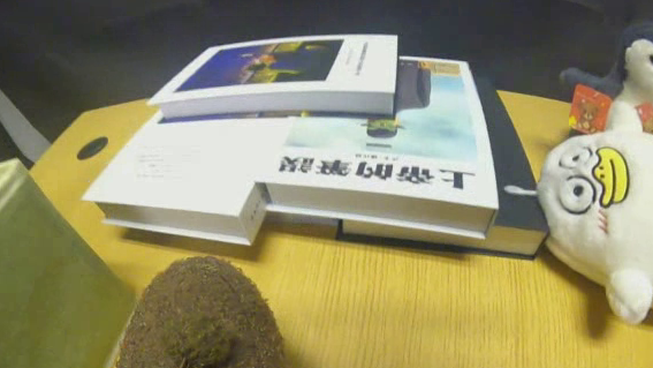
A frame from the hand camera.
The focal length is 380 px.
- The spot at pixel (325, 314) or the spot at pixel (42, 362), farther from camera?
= spot at pixel (325, 314)
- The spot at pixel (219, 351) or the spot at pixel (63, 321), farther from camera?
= spot at pixel (63, 321)
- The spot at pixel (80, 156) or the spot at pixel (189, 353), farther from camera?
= spot at pixel (80, 156)
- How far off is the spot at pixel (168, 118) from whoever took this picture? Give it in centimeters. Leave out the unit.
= 36.8
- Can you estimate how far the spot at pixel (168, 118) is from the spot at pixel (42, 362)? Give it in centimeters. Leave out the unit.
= 29.1
